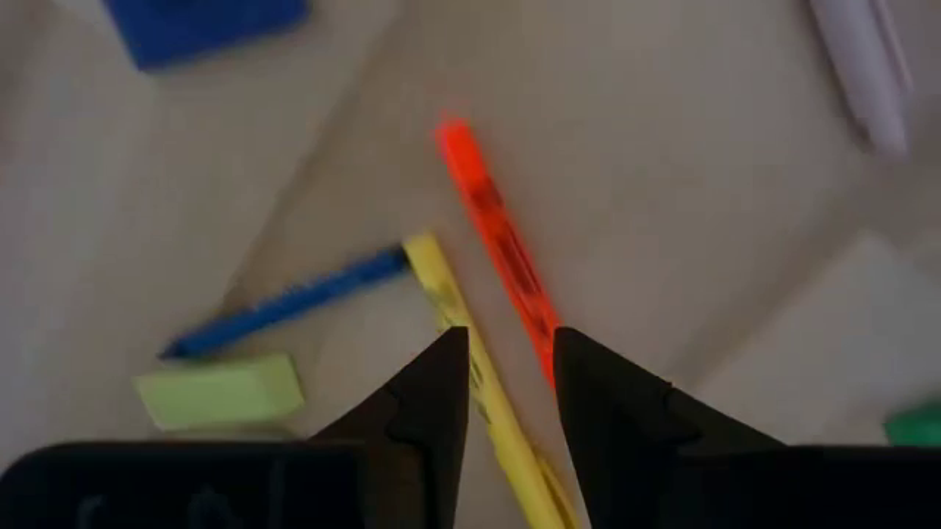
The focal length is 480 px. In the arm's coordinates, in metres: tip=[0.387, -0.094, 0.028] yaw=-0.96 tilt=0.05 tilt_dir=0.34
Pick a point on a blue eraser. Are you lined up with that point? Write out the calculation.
Blue eraser: pixel (206, 27)
Where the gripper would land: (507, 300)
Offset right in the image ≈ -0.074 m
Offset up in the image ≈ 0.072 m
Image right, in the arm's axes = (cos(yaw), sin(yaw)) = (cos(-0.96), sin(-0.96)) = (0.574, -0.819)
Image up, in the arm's axes = (-sin(yaw), cos(yaw)) = (0.819, 0.574)
Move = offset right × image right + offset up × image up = -0.074 × (0.574, -0.819) + 0.072 × (0.819, 0.574) = (0.016, 0.102) m
Target = tip + move = (0.387, -0.094) + (0.016, 0.102) = (0.403, 0.008) m
Length of the move = √(0.016² + 0.102²) = 0.103 m
Lined up (within 0.02 m)? 0.103 ≥ 0.02, so no
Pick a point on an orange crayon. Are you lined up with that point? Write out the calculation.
Orange crayon: pixel (493, 228)
Where the gripper would land: (507, 300)
Offset right in the image ≈ -0.004 m
Offset up in the image ≈ 0.022 m
Image right, in the arm's axes = (cos(yaw), sin(yaw)) = (cos(-0.96), sin(-0.96)) = (0.574, -0.819)
Image up, in the arm's axes = (-sin(yaw), cos(yaw)) = (0.819, 0.574)
Move = offset right × image right + offset up × image up = -0.004 × (0.574, -0.819) + 0.022 × (0.819, 0.574) = (0.016, 0.016) m
Target = tip + move = (0.387, -0.094) + (0.016, 0.016) = (0.403, -0.078) m
Length of the move = √(0.016² + 0.016²) = 0.023 m
Lined up (within 0.02 m)? 0.023 ≥ 0.02, so no
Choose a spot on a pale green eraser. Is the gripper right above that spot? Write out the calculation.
Pale green eraser: pixel (218, 393)
Where the gripper would land: (507, 300)
Offset right in the image ≈ -0.093 m
Offset up in the image ≈ -0.034 m
Image right, in the arm's axes = (cos(yaw), sin(yaw)) = (cos(-0.96), sin(-0.96)) = (0.574, -0.819)
Image up, in the arm's axes = (-sin(yaw), cos(yaw)) = (0.819, 0.574)
Move = offset right × image right + offset up × image up = -0.093 × (0.574, -0.819) + (-0.034) × (0.819, 0.574) = (-0.081, 0.057) m
Target = tip + move = (0.387, -0.094) + (-0.081, 0.057) = (0.306, -0.037) m
Length of the move = √((-0.081)² + 0.057²) = 0.099 m
Lined up (within 0.02 m)? 0.099 ≥ 0.02, so no
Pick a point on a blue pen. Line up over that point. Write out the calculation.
Blue pen: pixel (287, 304)
Where the gripper would land: (507, 300)
Offset right in the image ≈ -0.065 m
Offset up in the image ≈ -0.002 m
Image right, in the arm's axes = (cos(yaw), sin(yaw)) = (cos(-0.96), sin(-0.96)) = (0.574, -0.819)
Image up, in the arm's axes = (-sin(yaw), cos(yaw)) = (0.819, 0.574)
Move = offset right × image right + offset up × image up = -0.065 × (0.574, -0.819) + (-0.002) × (0.819, 0.574) = (-0.039, 0.052) m
Target = tip + move = (0.387, -0.094) + (-0.039, 0.052) = (0.348, -0.042) m
Length of the move = √((-0.039)² + 0.052²) = 0.065 m
Lined up before the move (within 0.02 m)? 0.065 ≥ 0.02, so no
